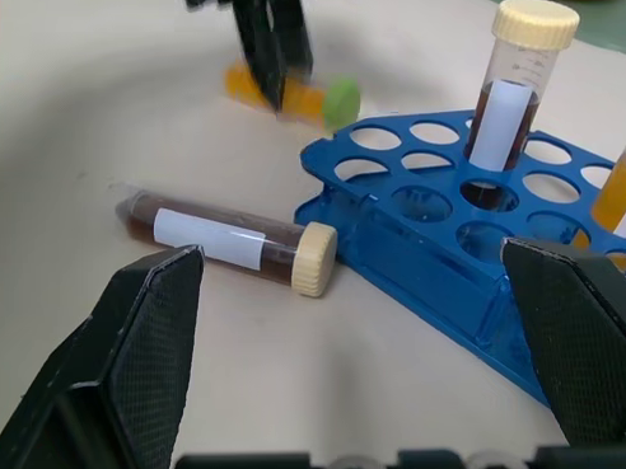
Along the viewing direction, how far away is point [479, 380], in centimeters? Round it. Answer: Its depth is about 21 cm.
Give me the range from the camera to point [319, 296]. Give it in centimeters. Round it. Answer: The depth is 24 cm.
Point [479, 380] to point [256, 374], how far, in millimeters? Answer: Roughly 93 mm.
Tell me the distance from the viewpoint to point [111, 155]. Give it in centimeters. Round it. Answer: About 31 cm from the camera.
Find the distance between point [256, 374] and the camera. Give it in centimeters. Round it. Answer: Roughly 20 cm from the viewpoint.
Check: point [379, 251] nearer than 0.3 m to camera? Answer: yes
